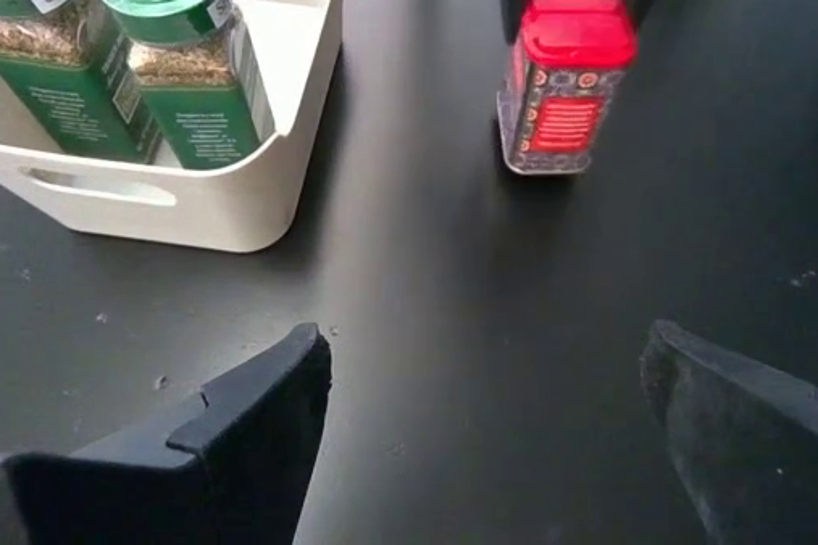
Pointing the TCP at the red-lidded paprika tin at (563, 84) means moving it in the image up.
Looking through the camera, the red-lidded paprika tin at (563, 84) is about 0.242 m away.
With the gripper as reference, the red-lidded paprika tin at (563, 84) sits to the right.
